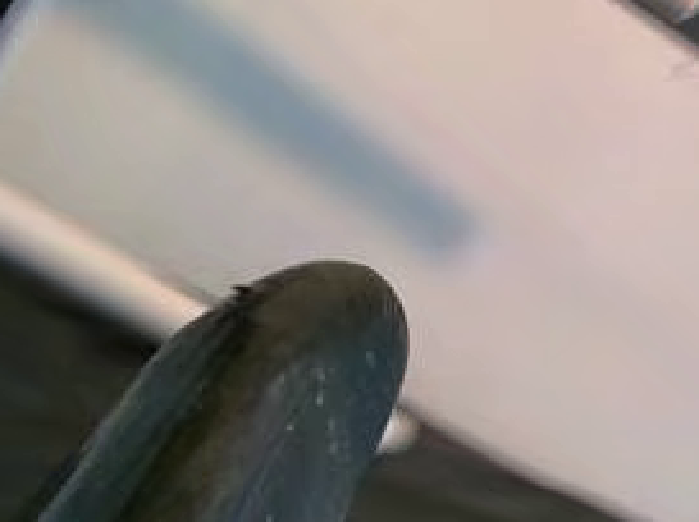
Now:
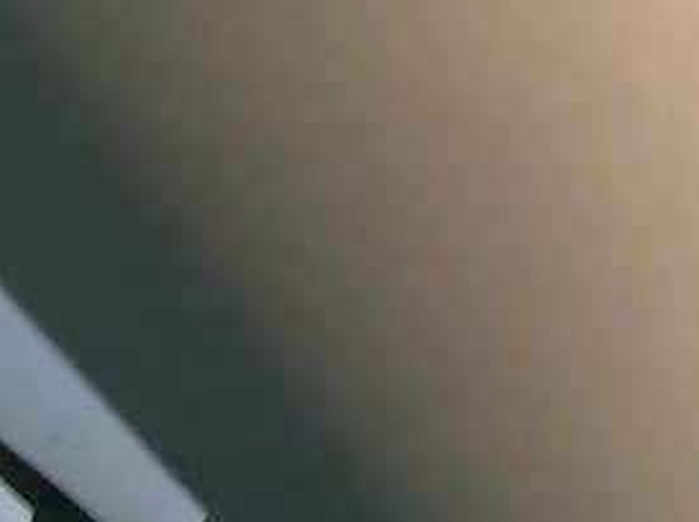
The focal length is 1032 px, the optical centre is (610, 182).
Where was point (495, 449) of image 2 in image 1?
out of view
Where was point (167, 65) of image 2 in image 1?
out of view
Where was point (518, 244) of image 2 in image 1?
out of view
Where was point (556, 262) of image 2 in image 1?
out of view
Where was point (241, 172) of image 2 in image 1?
out of view
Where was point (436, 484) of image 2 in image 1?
out of view
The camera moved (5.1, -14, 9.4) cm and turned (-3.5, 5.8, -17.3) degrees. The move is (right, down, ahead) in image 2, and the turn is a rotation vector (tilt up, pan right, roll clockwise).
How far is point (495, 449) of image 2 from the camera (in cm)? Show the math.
Match in image 1: out of view, so can't triangulate
Depth by eye ≈ 5.7 cm
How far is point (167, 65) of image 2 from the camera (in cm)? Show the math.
Match in image 1: out of view, so can't triangulate
Depth by eye ≈ 4.8 cm
